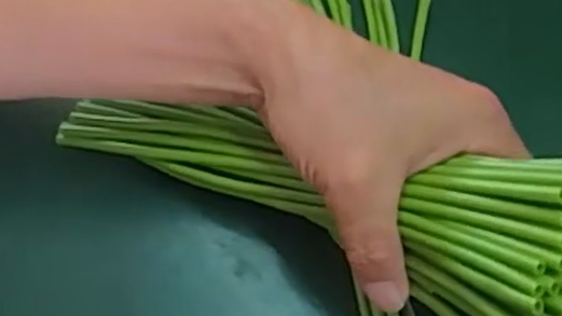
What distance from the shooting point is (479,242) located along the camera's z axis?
0.961ft

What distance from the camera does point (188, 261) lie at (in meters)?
0.387

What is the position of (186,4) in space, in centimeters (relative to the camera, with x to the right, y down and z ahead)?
(-3.9, -6.2, 33.4)

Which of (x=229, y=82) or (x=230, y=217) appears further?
(x=230, y=217)

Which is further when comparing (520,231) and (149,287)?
(149,287)

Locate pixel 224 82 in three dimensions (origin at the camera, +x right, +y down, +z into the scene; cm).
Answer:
(-2.4, -3.2, 34.7)

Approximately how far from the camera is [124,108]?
1.323 ft

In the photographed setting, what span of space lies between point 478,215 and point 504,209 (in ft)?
0.036

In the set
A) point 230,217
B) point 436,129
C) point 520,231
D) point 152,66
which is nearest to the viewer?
point 520,231

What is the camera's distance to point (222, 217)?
39.5 centimetres

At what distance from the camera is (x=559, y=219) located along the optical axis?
10.74 inches

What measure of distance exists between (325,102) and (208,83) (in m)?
0.061

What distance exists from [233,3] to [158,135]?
91 mm

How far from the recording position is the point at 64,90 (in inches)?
14.58

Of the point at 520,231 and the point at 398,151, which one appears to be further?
the point at 398,151

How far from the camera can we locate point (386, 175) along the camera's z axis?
12.53 inches

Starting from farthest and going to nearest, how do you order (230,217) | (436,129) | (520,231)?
(230,217), (436,129), (520,231)

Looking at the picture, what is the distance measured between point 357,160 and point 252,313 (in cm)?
10.0

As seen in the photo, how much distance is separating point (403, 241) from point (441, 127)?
0.048 metres

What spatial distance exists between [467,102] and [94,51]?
15.7cm

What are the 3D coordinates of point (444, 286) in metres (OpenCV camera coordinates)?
(0.064, 0.050, 0.317)

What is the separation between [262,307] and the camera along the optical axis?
375 mm

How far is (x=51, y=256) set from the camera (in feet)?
1.282
